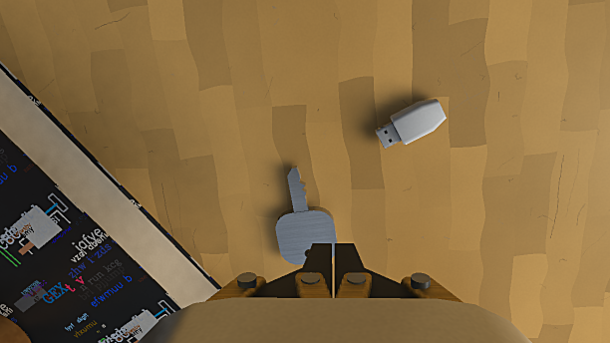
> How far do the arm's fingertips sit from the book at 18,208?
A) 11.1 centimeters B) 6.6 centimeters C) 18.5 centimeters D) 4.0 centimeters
A
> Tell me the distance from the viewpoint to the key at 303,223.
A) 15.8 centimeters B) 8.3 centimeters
A
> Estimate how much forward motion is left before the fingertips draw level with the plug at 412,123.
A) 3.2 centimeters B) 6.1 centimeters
A
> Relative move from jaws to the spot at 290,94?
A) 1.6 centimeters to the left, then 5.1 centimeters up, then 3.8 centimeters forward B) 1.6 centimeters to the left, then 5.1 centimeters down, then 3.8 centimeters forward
A
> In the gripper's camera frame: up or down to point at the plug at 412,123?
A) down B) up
B
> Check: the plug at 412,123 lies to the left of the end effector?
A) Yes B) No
B
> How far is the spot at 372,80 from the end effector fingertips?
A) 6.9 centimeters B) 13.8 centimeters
A
